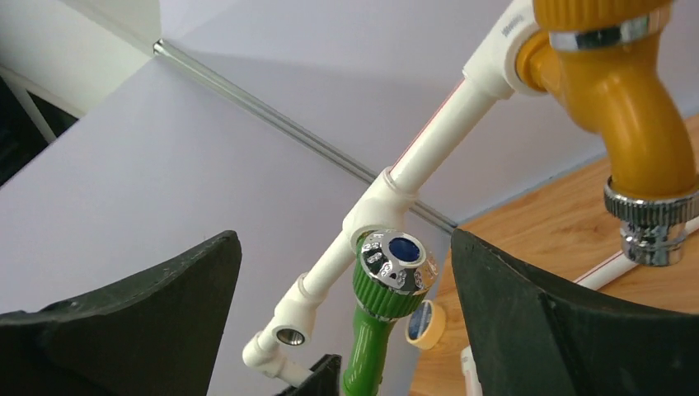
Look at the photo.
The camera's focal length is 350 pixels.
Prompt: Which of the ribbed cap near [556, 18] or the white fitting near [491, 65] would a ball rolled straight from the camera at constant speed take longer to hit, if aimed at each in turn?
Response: the white fitting

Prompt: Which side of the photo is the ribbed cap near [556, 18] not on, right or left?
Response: left

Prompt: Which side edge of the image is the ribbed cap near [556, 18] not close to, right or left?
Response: left

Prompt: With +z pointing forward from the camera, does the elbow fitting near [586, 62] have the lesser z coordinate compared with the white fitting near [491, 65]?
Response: yes

